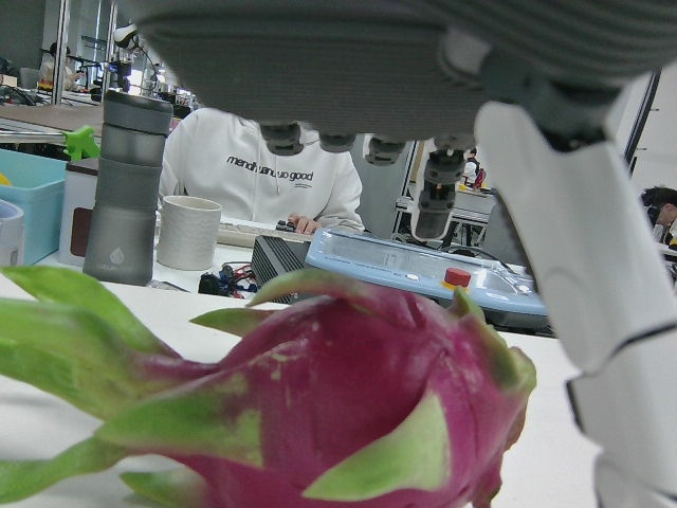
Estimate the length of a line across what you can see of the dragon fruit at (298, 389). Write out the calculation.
Actual size ≈ 16.5 cm
Opposite edges: (37, 386), (529, 392)
Size in the image = √((529 − 37)² + (392 − 386)²) = 492 px
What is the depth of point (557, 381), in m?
0.41
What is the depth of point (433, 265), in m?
0.66
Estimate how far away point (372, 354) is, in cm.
14.1
